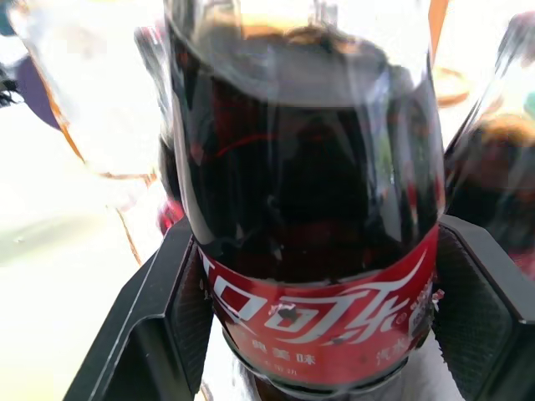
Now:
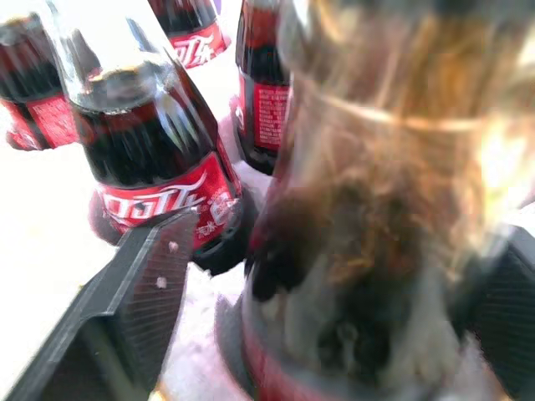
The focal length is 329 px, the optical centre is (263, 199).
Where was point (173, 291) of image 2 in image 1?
on the gripper
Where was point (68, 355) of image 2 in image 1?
on the gripper
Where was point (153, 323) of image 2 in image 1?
on the gripper
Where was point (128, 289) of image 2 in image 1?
on the gripper
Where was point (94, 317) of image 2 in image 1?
on the gripper
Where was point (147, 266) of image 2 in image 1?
on the gripper
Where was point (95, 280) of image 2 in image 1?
on the gripper
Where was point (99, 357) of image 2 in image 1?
on the gripper
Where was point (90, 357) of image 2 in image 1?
on the gripper
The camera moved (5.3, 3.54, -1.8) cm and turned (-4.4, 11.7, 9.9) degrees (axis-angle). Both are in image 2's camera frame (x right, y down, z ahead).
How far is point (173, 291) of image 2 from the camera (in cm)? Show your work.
In image 1: it moves with the camera, so can't triangulate
Depth ≈ 8.0 cm
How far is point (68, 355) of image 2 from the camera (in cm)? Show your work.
In image 1: it moves with the camera, so can't triangulate
Depth ≈ 5.2 cm
